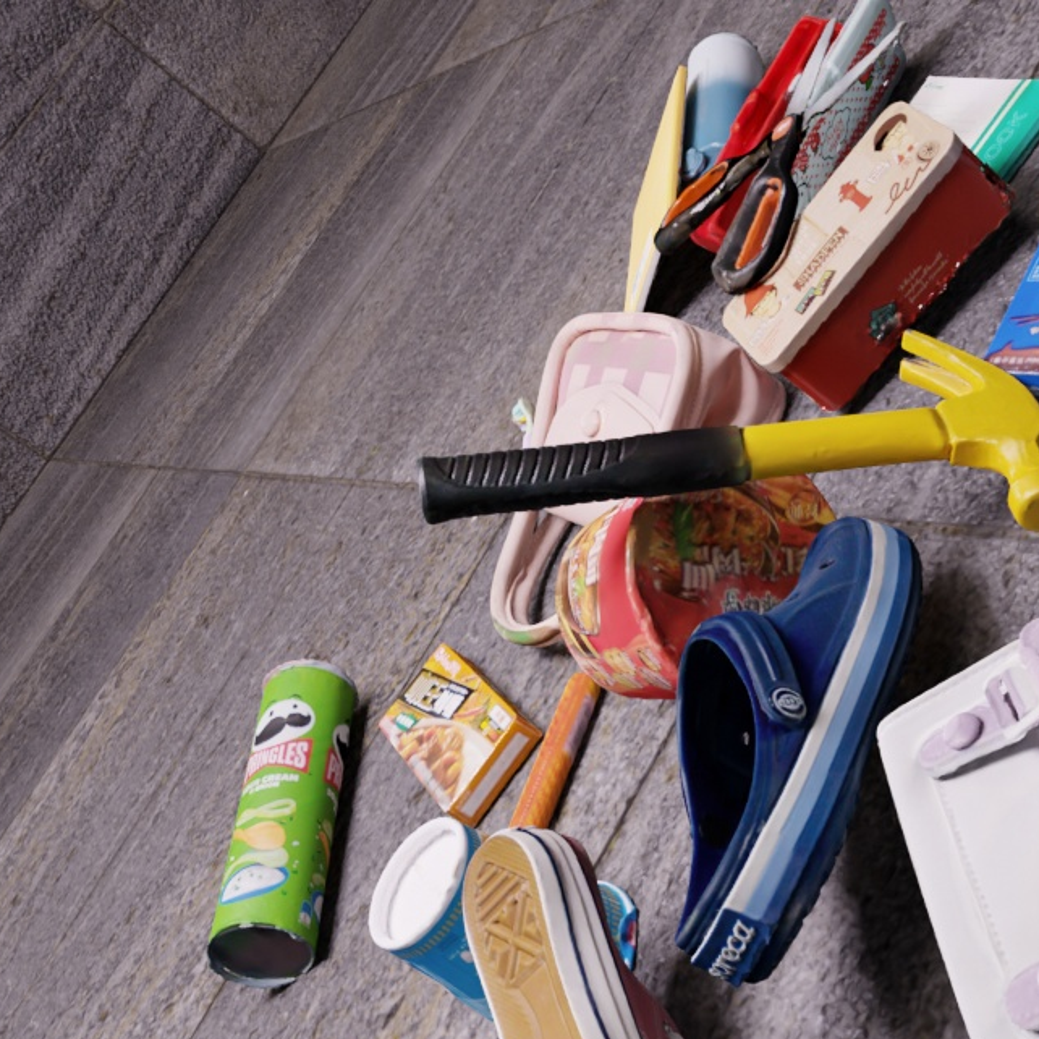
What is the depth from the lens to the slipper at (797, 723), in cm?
65.7
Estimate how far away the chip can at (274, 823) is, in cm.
103.9
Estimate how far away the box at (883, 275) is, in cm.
88.0
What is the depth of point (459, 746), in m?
0.970
